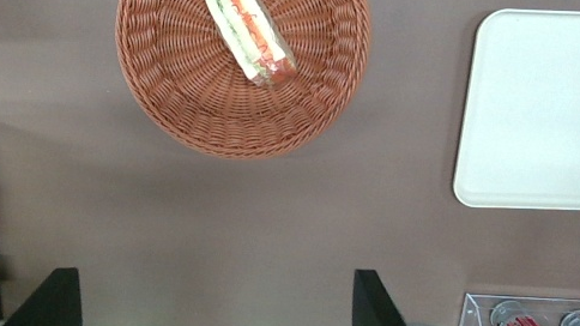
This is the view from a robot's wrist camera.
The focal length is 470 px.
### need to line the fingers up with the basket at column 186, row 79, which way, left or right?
left

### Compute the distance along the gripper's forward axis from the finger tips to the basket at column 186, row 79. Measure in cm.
44

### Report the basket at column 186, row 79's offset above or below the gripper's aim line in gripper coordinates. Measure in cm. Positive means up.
4

